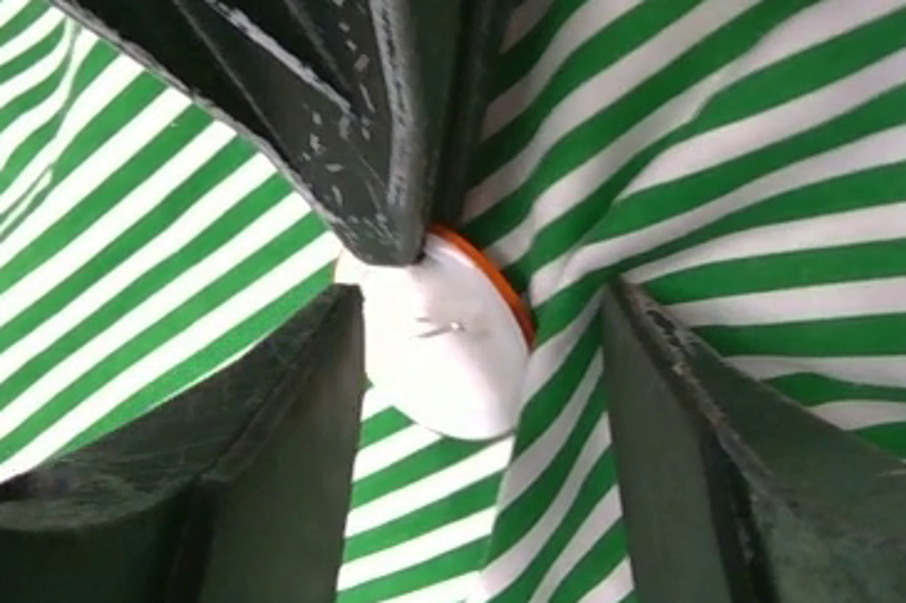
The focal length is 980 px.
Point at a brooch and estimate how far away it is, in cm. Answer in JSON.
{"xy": [448, 331], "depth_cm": 15.8}
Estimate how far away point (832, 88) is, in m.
0.12
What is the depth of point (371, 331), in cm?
16.6
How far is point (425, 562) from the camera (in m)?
0.18
